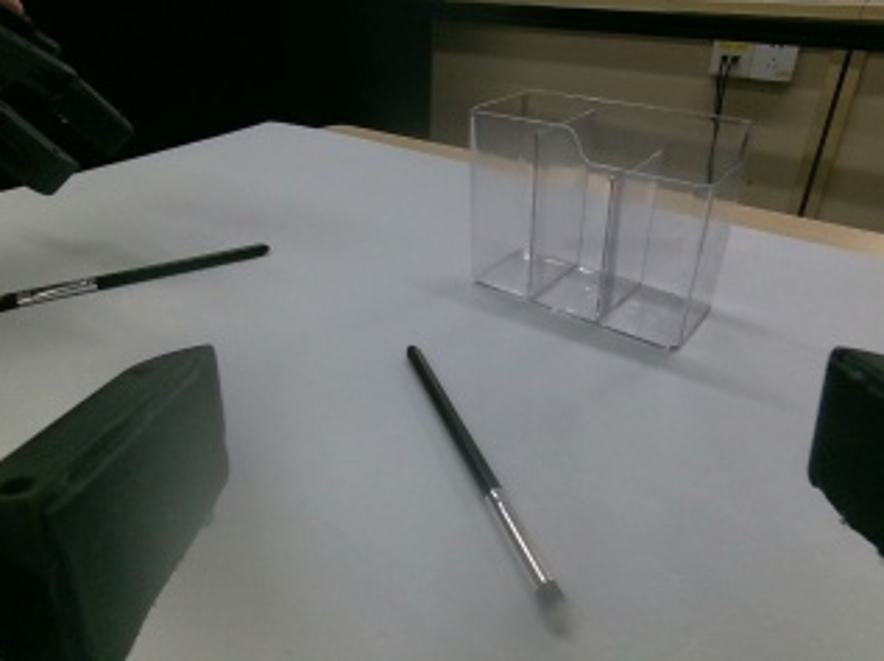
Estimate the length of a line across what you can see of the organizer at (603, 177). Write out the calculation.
Real span ≈ 11.4 cm
Opposite edges: (579, 316), (614, 101)
Span in pixels = √((614 - 579)² + (316 - 101)²) = 218 px
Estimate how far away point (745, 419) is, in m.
0.25
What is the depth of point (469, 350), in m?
0.30
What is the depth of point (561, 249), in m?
0.31
